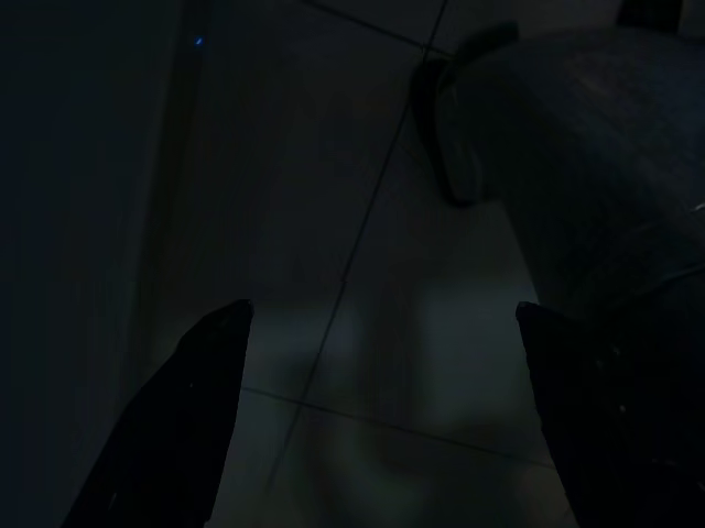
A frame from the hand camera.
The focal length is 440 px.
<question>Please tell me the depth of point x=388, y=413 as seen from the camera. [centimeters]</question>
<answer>Estimated at 64.6 centimeters.</answer>
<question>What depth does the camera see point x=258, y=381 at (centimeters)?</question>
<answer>It's 63.8 centimeters away.</answer>
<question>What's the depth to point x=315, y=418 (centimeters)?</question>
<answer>It's about 64.2 centimeters away.</answer>
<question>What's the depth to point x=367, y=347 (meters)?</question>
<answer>0.610 meters.</answer>
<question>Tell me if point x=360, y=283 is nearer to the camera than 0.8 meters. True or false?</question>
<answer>True.</answer>
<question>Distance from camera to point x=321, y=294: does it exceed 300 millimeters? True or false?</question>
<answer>True.</answer>
